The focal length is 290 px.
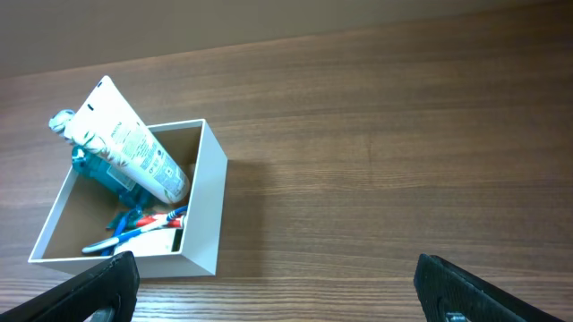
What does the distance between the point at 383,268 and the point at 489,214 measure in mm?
155

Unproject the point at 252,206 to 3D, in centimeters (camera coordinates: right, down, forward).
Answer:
(-4.7, 6.8, 42.8)

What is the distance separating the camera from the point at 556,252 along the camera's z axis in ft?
1.090

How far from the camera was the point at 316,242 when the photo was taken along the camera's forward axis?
0.383 metres

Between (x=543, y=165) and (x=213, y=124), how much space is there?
1.661ft

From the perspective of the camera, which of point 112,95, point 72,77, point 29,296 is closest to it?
point 112,95

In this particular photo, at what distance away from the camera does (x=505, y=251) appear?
341 millimetres

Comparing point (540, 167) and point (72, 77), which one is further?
point (72, 77)

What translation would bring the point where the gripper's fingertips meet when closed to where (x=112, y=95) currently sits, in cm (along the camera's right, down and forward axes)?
(-17.7, -10.2, 20.4)

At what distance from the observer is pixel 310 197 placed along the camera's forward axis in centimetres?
42.1

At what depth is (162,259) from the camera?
0.314 metres

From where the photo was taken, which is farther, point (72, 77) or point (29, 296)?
point (72, 77)

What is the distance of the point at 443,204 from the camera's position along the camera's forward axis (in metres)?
0.384

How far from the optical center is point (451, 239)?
35.8 cm

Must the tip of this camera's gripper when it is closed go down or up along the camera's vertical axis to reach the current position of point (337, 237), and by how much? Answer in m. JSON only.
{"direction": "down", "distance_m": 0.067}

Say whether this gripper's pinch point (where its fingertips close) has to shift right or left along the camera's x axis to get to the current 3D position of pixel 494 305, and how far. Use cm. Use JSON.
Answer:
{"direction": "right", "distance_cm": 4.6}

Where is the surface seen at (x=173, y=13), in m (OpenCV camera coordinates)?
(-0.229, -0.303, 0.597)

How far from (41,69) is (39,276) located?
0.560 metres

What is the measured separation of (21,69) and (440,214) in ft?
3.206

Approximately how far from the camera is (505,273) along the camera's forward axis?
0.329 metres

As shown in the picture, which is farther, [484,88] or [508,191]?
[484,88]

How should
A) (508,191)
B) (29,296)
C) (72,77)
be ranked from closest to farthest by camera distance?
(508,191) < (29,296) < (72,77)

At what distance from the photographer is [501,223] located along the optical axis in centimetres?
35.9

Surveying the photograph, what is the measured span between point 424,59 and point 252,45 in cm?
35.8

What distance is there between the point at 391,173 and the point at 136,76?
58.3 centimetres

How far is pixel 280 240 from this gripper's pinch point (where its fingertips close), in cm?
30.7

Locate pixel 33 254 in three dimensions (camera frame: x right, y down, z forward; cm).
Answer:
(-28.3, 10.7, 32.5)
